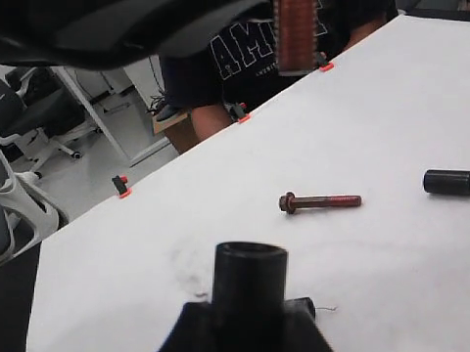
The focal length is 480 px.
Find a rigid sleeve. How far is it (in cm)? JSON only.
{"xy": [249, 284], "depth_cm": 10.7}
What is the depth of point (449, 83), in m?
0.459
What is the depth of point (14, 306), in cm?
53.9
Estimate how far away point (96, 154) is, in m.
2.993
